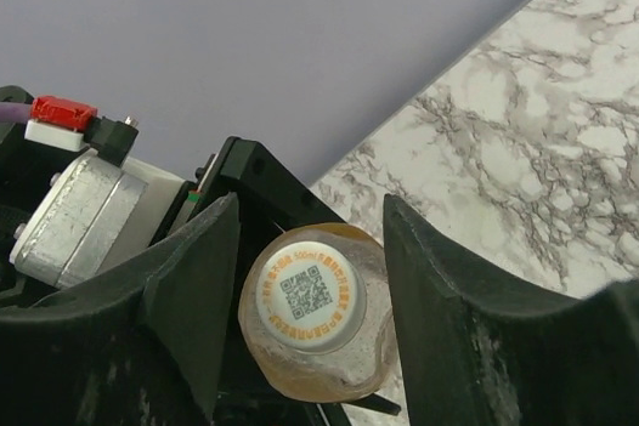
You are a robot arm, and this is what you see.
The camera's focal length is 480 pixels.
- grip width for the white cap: 3 centimetres
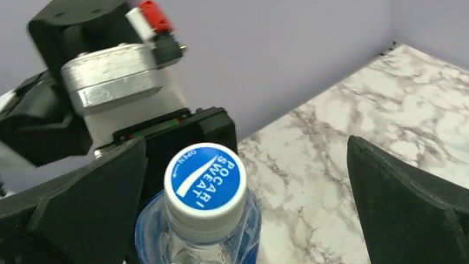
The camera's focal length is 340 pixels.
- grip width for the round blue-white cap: 3 centimetres
